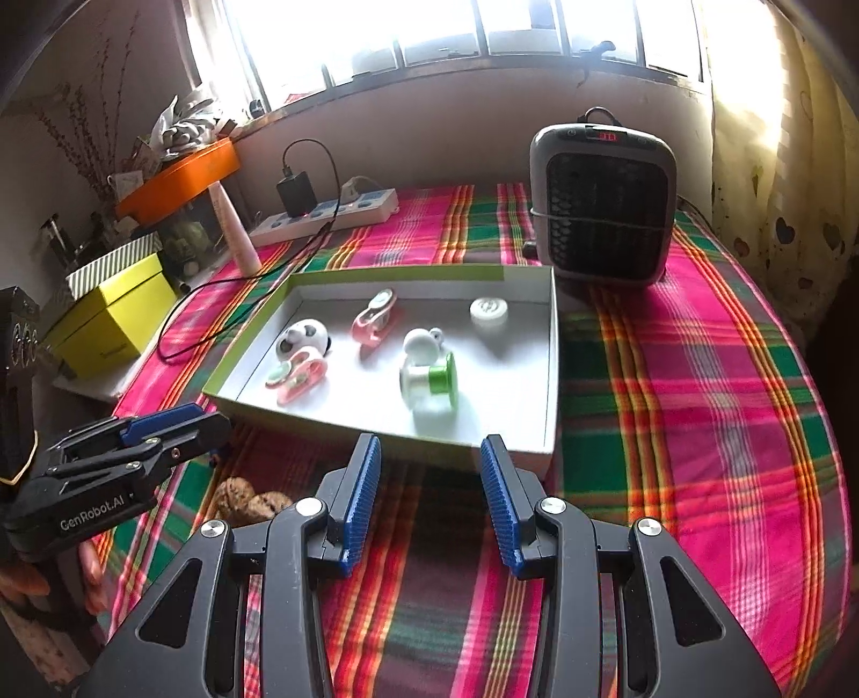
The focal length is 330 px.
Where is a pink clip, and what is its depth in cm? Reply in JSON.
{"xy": [371, 326], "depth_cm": 23.8}
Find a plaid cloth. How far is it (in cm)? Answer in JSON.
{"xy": [693, 420], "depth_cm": 15.4}
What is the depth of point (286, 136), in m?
0.48
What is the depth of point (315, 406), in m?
0.22
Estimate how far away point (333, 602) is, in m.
0.13
